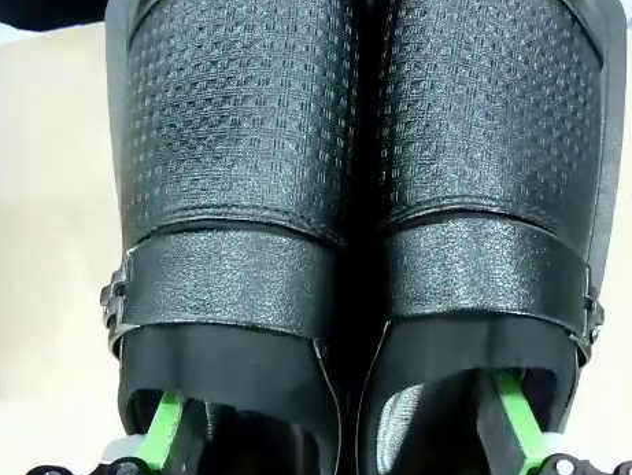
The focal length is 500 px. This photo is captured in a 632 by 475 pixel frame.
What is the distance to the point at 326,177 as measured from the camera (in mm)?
112

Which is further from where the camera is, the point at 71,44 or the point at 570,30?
the point at 71,44

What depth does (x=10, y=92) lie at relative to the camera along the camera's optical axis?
298 mm

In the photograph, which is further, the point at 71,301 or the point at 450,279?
the point at 71,301

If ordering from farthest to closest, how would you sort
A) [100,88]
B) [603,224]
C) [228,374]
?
[100,88]
[603,224]
[228,374]

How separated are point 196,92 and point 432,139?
0.181 feet

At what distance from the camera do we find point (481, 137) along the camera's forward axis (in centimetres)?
10.6

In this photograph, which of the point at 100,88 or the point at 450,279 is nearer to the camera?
the point at 450,279

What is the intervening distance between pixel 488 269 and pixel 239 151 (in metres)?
0.06

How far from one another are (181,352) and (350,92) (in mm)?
72

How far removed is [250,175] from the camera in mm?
107

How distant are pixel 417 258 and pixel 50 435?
0.33 metres

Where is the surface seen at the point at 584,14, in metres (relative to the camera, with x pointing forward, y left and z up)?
(0.113, -0.074, 0.062)

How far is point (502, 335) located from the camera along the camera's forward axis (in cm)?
9.6

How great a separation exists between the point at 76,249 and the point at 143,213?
0.725ft

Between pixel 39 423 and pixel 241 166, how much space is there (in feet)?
1.03

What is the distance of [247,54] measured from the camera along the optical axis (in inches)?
4.29

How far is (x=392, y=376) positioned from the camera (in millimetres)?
103

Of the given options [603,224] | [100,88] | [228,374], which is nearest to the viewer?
[228,374]

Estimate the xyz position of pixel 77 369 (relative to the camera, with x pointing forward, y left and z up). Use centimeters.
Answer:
(30.4, 16.3, -8.9)

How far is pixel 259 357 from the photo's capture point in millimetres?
100

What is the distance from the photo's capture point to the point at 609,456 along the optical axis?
0.942 feet

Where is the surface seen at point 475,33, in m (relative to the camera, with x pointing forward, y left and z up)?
(0.108, -0.038, 0.049)
